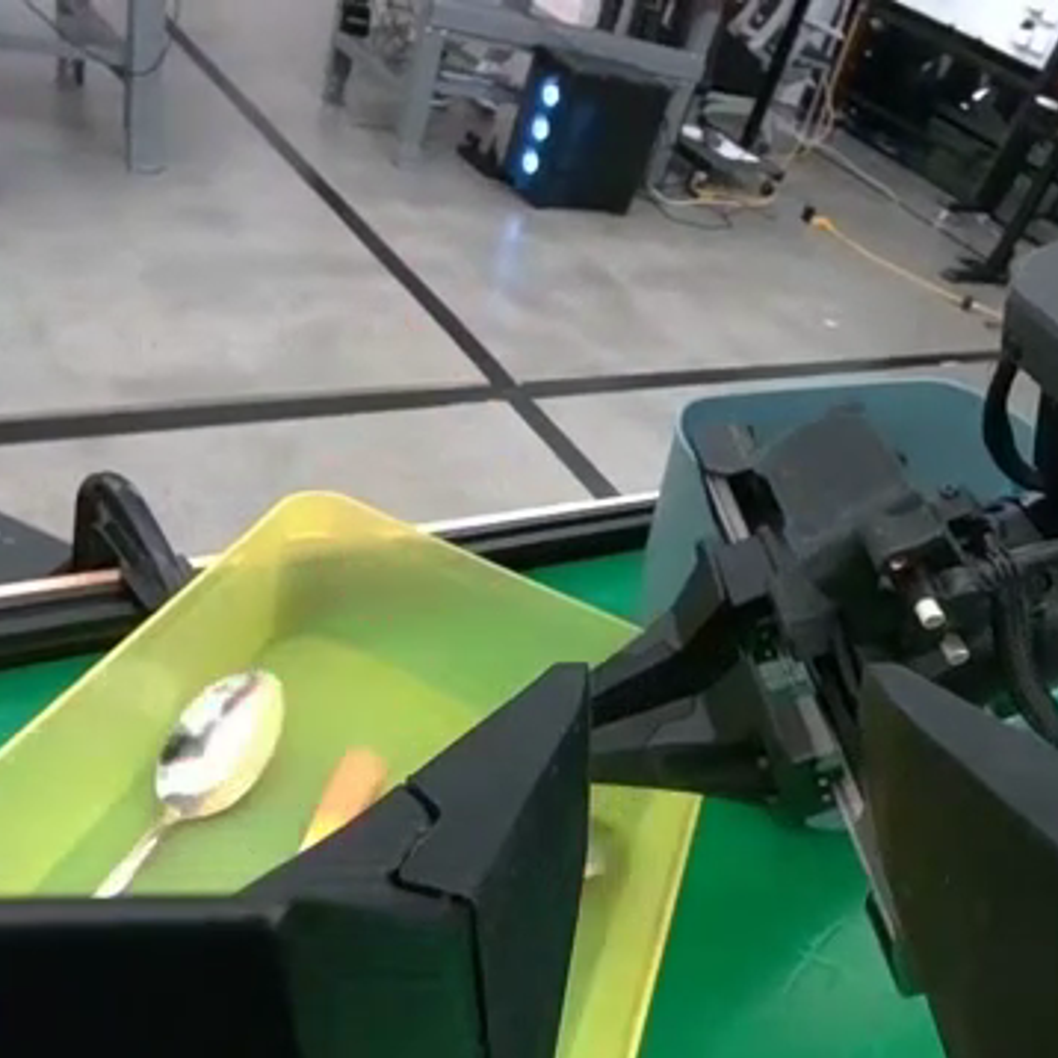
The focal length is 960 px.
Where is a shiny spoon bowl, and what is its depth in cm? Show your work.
Position in the image: (226, 737)
Endpoints: (157, 771), (229, 807)
Apparent span = √((229 - 157)² + (807 - 771)²) = 80 px
Physical span ≈ 2.8 cm
Depth = focal length · physical span / apparent span = 960 · 2.8 / 80 = 33.6 cm
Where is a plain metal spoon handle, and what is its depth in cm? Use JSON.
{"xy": [128, 867], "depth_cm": 30.0}
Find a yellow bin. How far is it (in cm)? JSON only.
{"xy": [403, 633], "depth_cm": 39.4}
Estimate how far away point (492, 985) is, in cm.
6.2
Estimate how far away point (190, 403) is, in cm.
182.2
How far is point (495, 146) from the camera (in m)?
3.297
